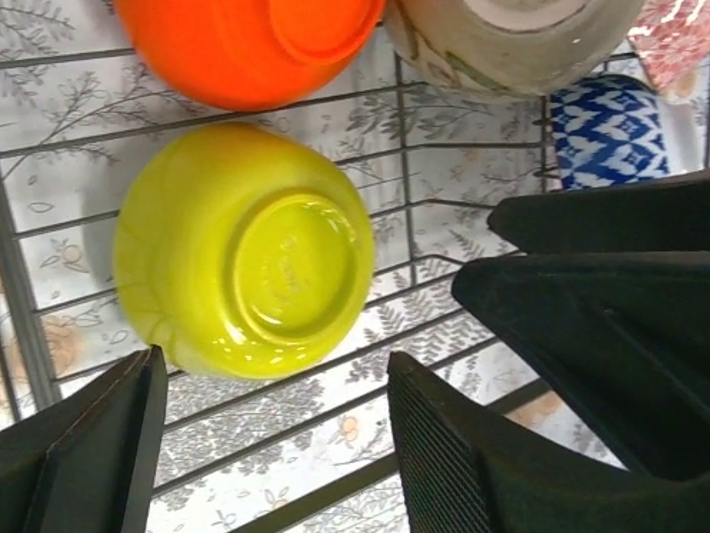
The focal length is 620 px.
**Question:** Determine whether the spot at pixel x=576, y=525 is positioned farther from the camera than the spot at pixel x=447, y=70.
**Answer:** no

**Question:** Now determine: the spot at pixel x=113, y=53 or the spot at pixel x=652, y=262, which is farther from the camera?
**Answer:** the spot at pixel x=113, y=53

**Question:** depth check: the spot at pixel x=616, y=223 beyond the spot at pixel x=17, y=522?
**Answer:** yes

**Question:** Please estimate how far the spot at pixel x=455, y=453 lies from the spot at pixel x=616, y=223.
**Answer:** 16.6cm

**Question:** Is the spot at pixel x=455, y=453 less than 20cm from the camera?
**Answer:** yes

